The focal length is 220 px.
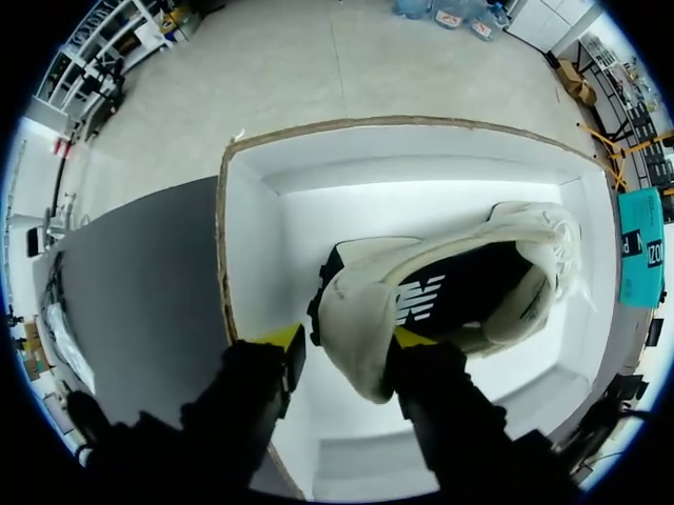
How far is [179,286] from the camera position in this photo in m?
0.193

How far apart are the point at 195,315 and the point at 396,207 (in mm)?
233

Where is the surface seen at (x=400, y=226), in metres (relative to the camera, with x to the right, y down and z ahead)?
(0.052, -0.018, 0.191)

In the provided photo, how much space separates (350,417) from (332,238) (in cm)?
19.1

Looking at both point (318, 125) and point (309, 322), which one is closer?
point (318, 125)

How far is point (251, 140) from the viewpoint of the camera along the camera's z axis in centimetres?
10.1

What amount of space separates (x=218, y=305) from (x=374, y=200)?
0.183 m

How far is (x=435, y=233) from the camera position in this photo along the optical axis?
7.49 inches

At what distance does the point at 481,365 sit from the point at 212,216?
13.20 inches

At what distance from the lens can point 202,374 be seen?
0.190 metres

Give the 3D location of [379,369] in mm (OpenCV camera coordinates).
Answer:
(15, 48, 77)

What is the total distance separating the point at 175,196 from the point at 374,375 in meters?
0.261

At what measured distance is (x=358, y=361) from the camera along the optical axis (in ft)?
0.264

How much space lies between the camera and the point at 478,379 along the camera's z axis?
189 millimetres

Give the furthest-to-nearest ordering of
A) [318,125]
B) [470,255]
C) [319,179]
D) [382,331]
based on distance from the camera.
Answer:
[319,179] → [470,255] → [318,125] → [382,331]

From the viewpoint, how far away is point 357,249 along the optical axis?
17.9 centimetres

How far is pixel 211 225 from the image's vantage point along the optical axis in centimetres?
19.5

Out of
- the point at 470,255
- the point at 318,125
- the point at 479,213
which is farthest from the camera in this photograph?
the point at 479,213

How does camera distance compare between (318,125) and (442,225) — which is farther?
(442,225)

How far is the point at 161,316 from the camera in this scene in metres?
0.192

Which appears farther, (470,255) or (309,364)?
(309,364)

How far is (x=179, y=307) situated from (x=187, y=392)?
125 mm

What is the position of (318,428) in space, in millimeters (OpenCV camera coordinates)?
(-26, 204, 186)
